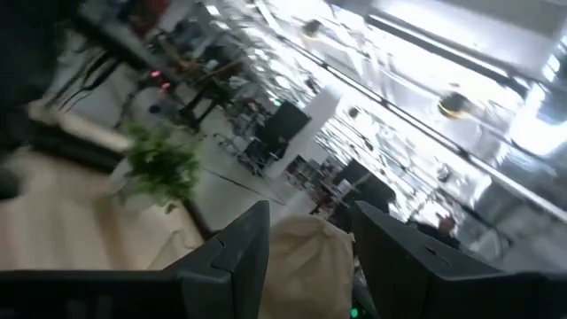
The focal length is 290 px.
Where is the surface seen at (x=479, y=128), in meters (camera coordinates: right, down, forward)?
(2.241, -0.369, 3.274)

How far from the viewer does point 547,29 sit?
86.10 inches

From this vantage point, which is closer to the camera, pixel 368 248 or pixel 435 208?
pixel 368 248

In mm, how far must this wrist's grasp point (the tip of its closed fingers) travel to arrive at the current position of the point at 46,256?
350

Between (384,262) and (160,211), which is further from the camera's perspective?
(160,211)

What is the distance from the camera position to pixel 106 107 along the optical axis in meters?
3.038

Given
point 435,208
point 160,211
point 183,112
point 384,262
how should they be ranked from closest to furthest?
point 384,262
point 160,211
point 435,208
point 183,112

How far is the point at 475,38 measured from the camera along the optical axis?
8.802 feet

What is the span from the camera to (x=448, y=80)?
125.72 inches

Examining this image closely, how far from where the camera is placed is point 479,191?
3595 mm

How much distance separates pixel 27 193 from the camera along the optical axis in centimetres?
35.9

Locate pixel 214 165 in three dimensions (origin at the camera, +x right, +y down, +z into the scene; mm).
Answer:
(-1004, 61, 4153)

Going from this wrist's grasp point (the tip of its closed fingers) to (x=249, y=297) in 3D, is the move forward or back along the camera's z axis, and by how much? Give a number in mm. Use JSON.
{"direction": "back", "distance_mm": 38}

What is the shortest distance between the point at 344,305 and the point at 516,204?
4.038 m

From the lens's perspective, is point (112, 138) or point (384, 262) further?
point (112, 138)

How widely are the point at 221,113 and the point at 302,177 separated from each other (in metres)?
1.750

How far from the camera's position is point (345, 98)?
4.762m

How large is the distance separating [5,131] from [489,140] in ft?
12.989

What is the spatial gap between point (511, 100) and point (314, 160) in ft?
9.044

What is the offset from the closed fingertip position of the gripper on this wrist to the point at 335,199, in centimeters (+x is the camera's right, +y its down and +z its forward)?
(59.1, 44.0, 330.1)

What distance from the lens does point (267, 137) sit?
5105 mm

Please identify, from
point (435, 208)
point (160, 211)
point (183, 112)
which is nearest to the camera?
point (160, 211)

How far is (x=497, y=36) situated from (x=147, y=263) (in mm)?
3199

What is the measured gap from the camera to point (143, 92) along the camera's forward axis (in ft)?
9.947

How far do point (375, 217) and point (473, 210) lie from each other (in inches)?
166.10

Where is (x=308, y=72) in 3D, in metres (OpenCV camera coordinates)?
(0.414, -1.514, 4.904)

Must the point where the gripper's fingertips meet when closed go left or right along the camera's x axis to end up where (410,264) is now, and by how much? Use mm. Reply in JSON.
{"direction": "right", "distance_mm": 19}
